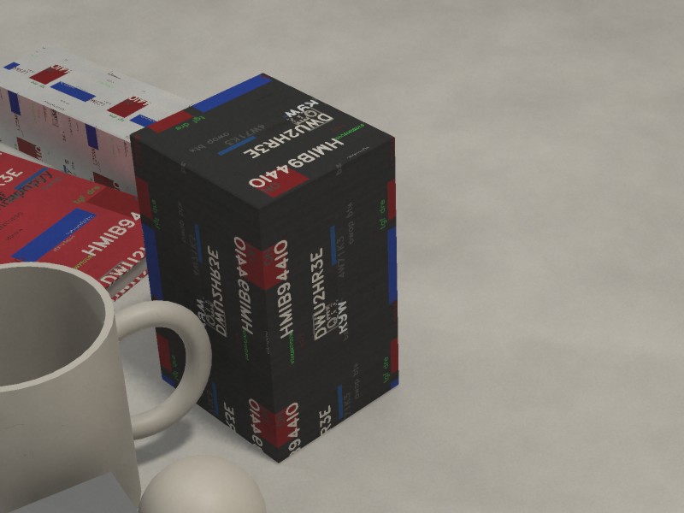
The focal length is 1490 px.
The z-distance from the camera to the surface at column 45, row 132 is 774 millimetres.
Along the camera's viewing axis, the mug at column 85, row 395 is 518 millimetres out.
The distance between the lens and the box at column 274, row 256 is 539 millimetres.
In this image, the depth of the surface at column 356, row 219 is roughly 563 millimetres.
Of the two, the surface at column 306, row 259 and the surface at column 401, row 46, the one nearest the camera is the surface at column 306, row 259.
